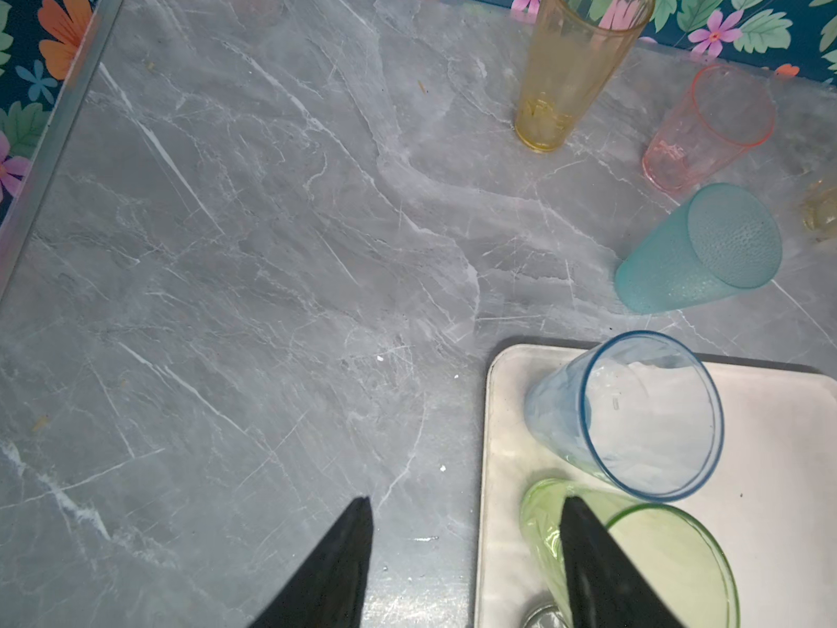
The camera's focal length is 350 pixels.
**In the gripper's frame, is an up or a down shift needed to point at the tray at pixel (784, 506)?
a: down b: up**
a

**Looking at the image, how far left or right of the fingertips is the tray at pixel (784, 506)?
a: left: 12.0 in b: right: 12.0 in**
b

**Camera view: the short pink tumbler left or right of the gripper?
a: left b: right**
b

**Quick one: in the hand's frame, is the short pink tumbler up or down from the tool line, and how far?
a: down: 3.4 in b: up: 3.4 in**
b

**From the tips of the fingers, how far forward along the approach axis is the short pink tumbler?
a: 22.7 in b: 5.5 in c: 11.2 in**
c

